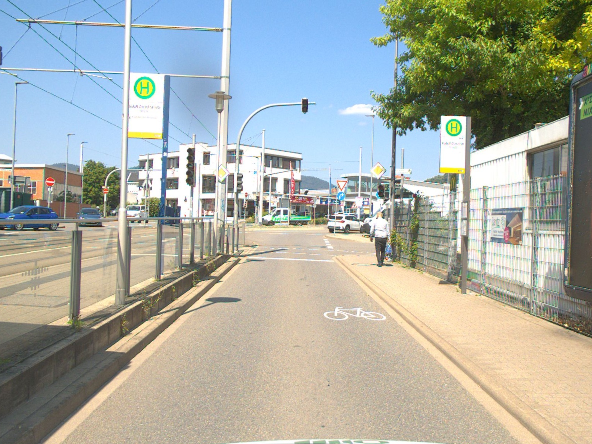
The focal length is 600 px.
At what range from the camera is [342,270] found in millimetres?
17581

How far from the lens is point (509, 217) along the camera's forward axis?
415 inches

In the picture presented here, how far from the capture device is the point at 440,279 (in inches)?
560

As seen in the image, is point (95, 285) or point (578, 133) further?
point (95, 285)

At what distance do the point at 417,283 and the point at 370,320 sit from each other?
4819mm

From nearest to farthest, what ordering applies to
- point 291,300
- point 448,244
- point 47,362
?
point 47,362 < point 291,300 < point 448,244

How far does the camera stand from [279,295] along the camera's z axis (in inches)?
462

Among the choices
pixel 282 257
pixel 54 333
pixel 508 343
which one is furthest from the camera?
pixel 282 257

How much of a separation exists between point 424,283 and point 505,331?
5.64 metres

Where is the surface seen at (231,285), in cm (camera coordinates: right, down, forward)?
(-143, 133, 1322)

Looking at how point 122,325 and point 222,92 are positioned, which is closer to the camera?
point 122,325

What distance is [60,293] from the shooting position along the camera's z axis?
828 cm

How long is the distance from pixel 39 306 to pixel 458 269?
940 cm

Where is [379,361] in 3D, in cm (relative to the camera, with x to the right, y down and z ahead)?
(90, 143, 639)

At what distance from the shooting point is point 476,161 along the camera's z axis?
560 inches

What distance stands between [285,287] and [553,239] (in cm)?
598

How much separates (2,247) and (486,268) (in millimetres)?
14832

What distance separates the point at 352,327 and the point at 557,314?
10.3 ft

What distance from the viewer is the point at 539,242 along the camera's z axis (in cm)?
926

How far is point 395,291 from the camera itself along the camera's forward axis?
12.0 meters

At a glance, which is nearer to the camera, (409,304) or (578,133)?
(578,133)

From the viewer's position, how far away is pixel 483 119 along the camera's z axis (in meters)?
17.1

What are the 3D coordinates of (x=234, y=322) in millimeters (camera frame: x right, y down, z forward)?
(-903, 1402, 8802)
